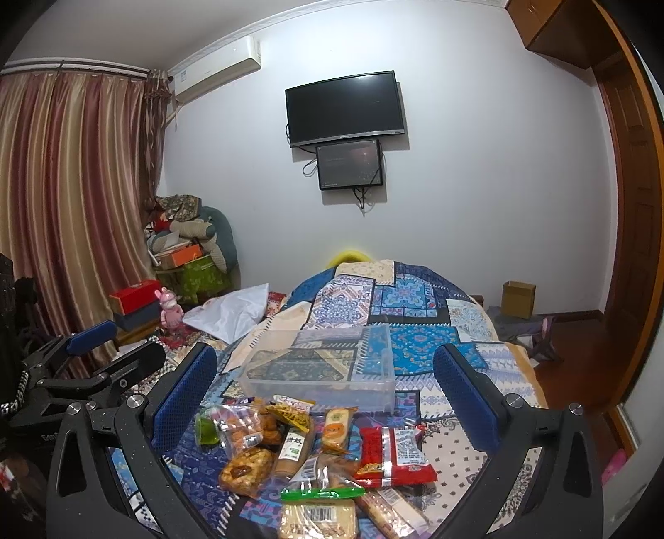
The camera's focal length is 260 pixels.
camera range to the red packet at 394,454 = 23 cm.
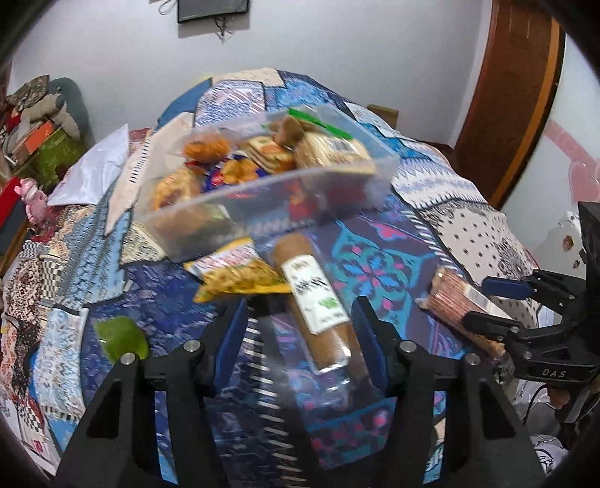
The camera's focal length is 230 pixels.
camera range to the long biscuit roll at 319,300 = 15 cm.
